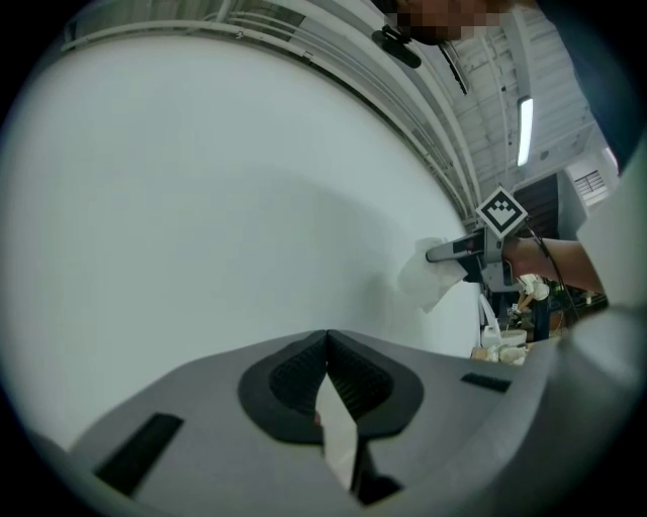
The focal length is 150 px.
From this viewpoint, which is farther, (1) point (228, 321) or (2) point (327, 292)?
(2) point (327, 292)

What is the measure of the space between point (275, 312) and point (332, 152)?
381 mm

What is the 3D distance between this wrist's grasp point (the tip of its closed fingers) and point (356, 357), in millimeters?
37

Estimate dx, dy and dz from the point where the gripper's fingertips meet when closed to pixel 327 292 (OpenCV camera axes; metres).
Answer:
(-0.004, -0.002, 0.113)

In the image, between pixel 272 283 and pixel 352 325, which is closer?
pixel 272 283

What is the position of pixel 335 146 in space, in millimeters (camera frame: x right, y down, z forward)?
(29, -304, 360)

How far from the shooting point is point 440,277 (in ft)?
0.816

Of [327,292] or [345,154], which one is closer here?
[327,292]

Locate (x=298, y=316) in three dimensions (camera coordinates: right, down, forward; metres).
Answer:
(-0.033, 0.076, 0.188)

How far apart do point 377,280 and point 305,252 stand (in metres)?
0.165

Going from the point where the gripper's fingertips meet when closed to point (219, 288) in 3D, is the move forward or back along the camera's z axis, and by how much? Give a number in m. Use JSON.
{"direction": "forward", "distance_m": 0.036}

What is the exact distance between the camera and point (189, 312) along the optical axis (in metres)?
0.121

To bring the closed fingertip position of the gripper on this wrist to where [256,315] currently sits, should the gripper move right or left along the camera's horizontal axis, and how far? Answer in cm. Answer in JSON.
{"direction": "left", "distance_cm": 8.6}

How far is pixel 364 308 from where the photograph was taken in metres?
0.257

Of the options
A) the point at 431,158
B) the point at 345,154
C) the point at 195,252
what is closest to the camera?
the point at 195,252

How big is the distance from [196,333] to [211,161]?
0.746 ft

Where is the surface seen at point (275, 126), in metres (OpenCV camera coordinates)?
(-0.105, -0.283, 0.259)

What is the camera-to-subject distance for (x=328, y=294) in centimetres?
22.3

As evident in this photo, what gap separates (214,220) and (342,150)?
1.249ft

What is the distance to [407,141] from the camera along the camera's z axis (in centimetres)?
112.6

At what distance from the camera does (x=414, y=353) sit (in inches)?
2.66

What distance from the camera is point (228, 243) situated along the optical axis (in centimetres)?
16.3

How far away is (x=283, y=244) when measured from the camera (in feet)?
0.670

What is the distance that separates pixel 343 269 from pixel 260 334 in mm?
159

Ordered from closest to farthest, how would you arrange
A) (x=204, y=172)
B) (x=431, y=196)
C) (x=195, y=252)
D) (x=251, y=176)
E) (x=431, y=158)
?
1. (x=195, y=252)
2. (x=204, y=172)
3. (x=251, y=176)
4. (x=431, y=196)
5. (x=431, y=158)

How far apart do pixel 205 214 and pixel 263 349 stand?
0.562ft

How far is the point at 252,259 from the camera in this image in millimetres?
175
